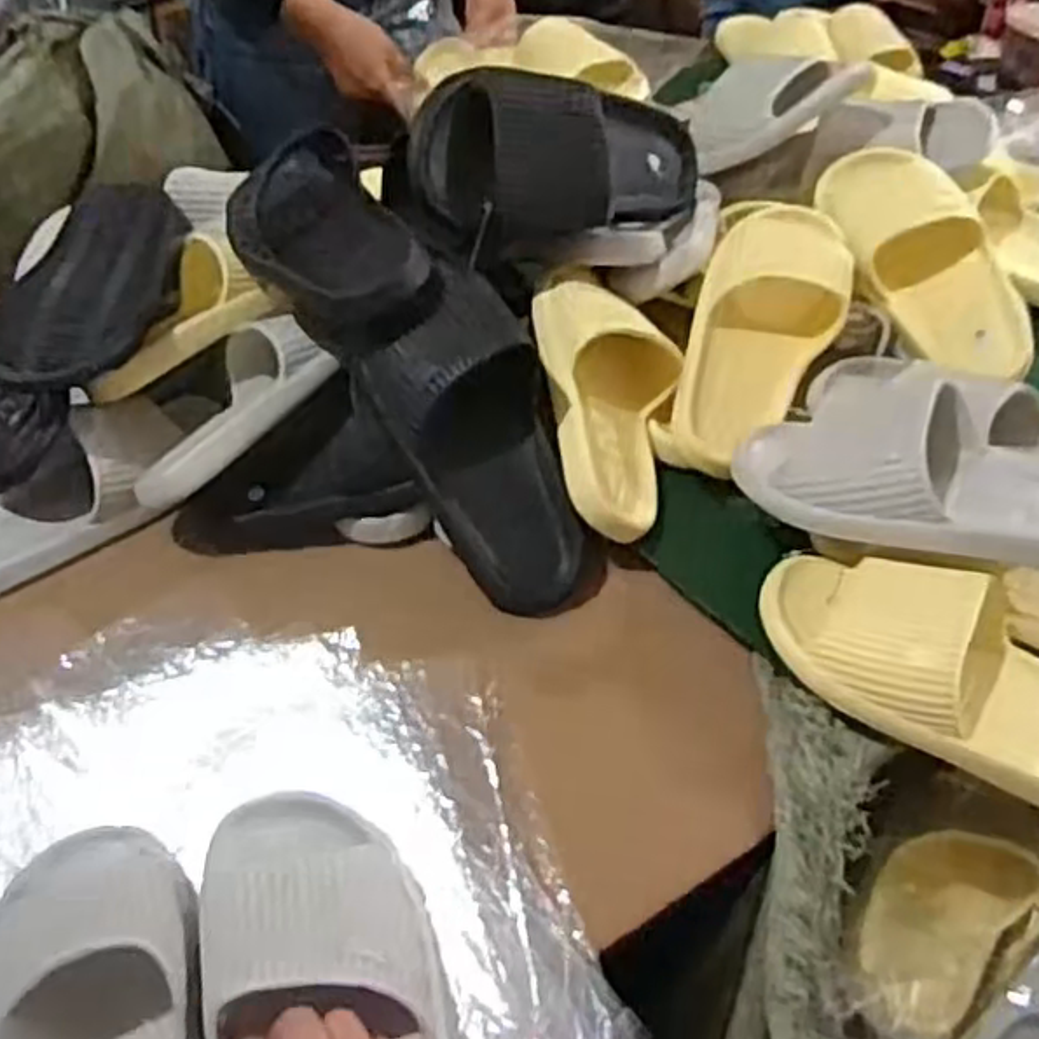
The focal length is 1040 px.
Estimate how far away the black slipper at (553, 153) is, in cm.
82.1
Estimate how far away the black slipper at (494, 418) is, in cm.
75.3
